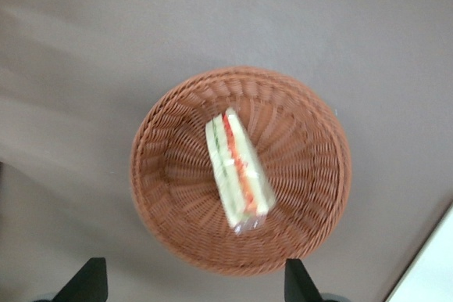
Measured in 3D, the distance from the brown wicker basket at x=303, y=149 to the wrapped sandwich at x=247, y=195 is 14 centimeters.
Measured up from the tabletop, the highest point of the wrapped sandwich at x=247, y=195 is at 13 centimeters.
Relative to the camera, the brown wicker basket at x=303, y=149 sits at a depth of 43 centimeters.
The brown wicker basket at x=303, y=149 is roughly 29 centimeters across.
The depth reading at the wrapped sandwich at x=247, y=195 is 34 centimeters.
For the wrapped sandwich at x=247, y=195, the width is 6 centimeters.
